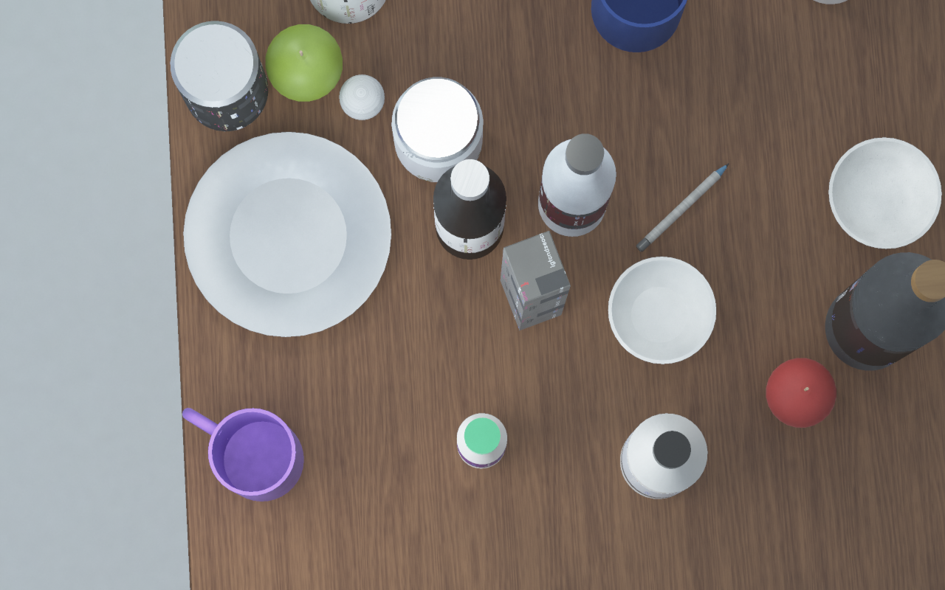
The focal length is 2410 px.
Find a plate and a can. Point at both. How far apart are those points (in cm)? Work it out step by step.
Plate: pixel (287, 234), depth ~ 210.4 cm
Can: pixel (219, 75), depth ~ 201.4 cm
Gap across the image ~ 14.0 cm
Depth gap = 210.4 - 201.4 = 9.0 cm
Straight-line distance = sqrt(gap across the image**2 + depth gap**2) = sqrt(14.0**2 + 9.0**2) = 16.6 cm
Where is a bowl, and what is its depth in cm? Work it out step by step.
Location: (661, 310)
Edges: (608, 310), (715, 310)
Size in the image = 715 - 608 = 107 px
Real size ~ 9.2 cm
Distance = focal length * real size / size in the image = 2410 * 9.2 / 107 = 207.2 cm
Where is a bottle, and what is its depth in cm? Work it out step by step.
Location: (469, 209)
Edges: (434, 209), (505, 209)
Size in the image = 505 - 434 = 71 px
Real size ~ 5.8 cm
Distance = focal length * real size / size in the image = 2410 * 5.8 / 71 = 196.9 cm
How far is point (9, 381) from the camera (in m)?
2.992
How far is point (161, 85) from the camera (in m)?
3.042
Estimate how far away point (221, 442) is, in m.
2.033
